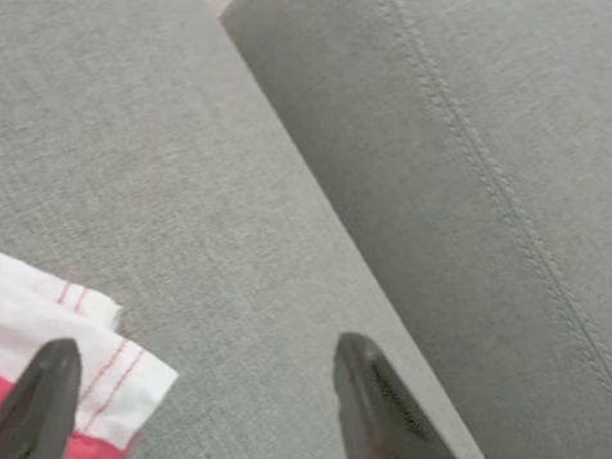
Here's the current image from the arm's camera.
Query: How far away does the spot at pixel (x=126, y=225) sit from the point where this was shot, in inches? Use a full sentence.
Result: In this image, the depth of the spot at pixel (x=126, y=225) is roughly 7.6 inches.
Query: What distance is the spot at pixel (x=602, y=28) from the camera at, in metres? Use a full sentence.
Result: The estimated depth of the spot at pixel (x=602, y=28) from the camera is 0.424 metres.
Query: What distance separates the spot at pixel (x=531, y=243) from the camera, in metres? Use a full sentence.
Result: Looking through the camera, the spot at pixel (x=531, y=243) is about 0.374 metres away.
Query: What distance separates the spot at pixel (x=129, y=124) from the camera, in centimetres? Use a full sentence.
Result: The spot at pixel (x=129, y=124) is at a depth of 21.0 centimetres.
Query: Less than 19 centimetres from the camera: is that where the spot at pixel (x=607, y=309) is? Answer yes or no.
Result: No
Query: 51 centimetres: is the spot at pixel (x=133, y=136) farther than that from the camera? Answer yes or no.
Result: No
